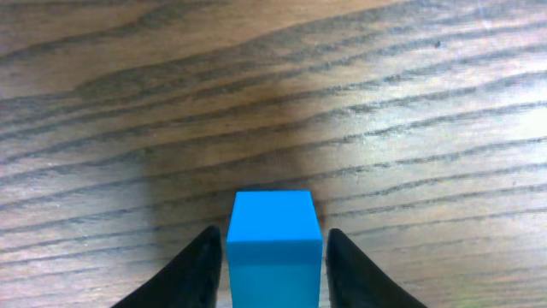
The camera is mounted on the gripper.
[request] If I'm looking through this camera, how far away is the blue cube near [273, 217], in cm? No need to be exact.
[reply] 8 cm
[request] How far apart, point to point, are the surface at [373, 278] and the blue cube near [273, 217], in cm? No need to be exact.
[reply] 3 cm
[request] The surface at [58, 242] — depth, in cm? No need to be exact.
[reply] 10 cm
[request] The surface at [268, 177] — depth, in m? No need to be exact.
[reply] 0.09 m
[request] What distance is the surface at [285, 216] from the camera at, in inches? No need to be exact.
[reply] 3 in
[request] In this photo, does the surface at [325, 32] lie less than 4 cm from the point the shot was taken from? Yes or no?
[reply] no
